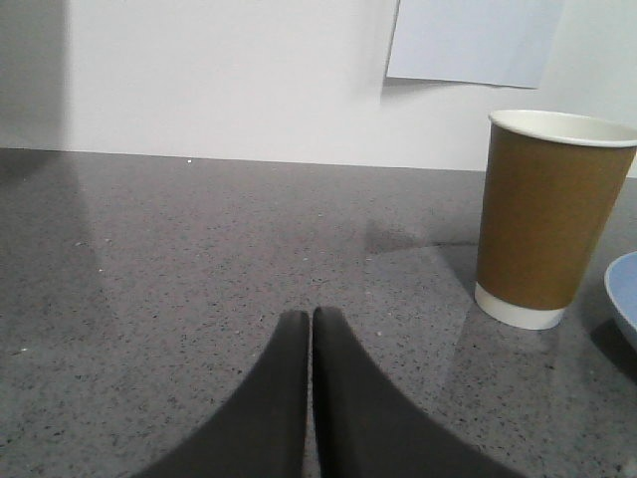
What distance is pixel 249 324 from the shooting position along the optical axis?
0.294 meters

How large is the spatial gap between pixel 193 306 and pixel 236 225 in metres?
0.129

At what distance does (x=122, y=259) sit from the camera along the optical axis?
36.9cm

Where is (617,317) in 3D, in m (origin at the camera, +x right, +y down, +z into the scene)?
(0.182, 0.058, 0.290)

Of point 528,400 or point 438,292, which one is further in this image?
point 438,292

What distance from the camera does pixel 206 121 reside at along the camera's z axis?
2.066ft

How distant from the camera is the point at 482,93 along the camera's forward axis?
62.2cm

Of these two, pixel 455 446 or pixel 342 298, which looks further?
pixel 342 298

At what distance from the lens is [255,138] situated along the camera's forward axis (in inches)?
25.23

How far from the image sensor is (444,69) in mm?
606

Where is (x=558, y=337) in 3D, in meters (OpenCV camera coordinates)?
(0.157, 0.074, 0.308)

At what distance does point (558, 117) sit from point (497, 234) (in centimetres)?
9.2

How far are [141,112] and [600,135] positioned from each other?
504 mm

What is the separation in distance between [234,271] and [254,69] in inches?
13.30

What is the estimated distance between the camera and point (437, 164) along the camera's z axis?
659 millimetres

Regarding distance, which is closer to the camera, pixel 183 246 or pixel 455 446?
pixel 455 446

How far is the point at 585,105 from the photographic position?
62.9 cm

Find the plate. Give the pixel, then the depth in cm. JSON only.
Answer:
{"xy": [623, 299], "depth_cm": 30.9}
